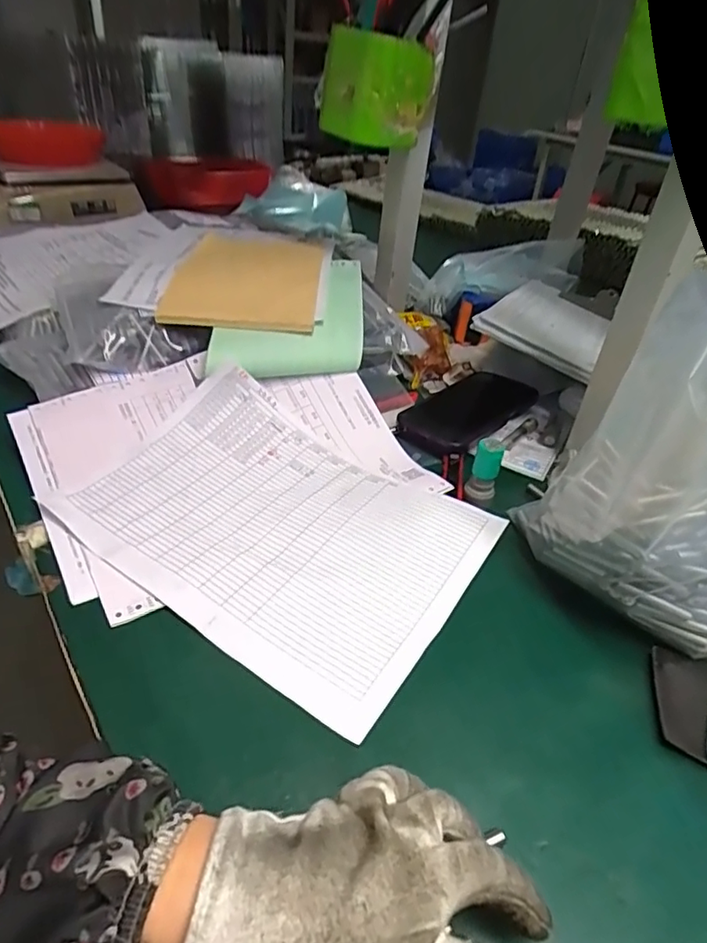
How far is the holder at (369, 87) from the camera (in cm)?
50.2
